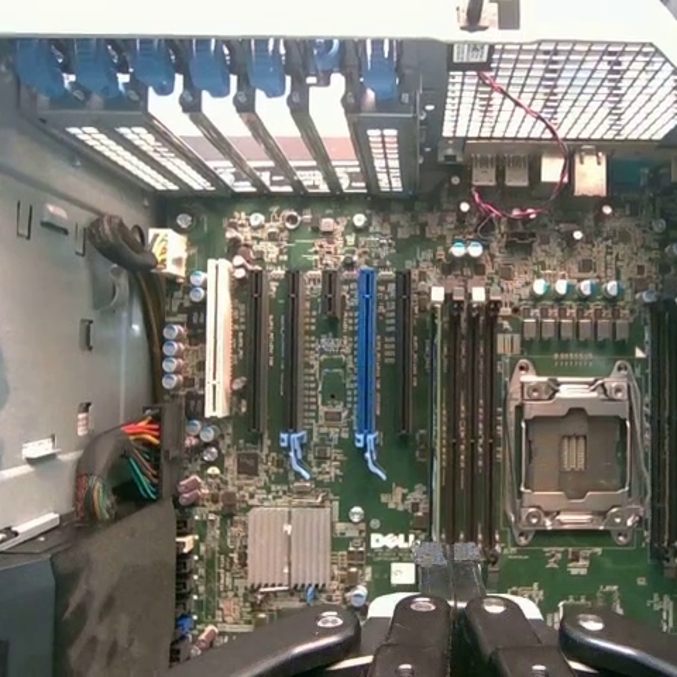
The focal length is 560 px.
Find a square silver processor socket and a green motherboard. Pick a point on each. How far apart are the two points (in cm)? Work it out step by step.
Square silver processor socket: at (576, 452), depth ~ 31.1 cm
Green motherboard: at (325, 240), depth ~ 31.7 cm
Difference across the image ~ 18.5 cm
Depth difference = 31.7 - 31.1 = 0.6 cm
Straight-line distance = sqrt(difference across the image**2 + depth difference**2) = sqrt(18.5**2 + 0.6**2) = 18.5 cm
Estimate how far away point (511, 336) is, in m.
0.315
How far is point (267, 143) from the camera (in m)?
0.239
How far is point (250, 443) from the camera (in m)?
0.312
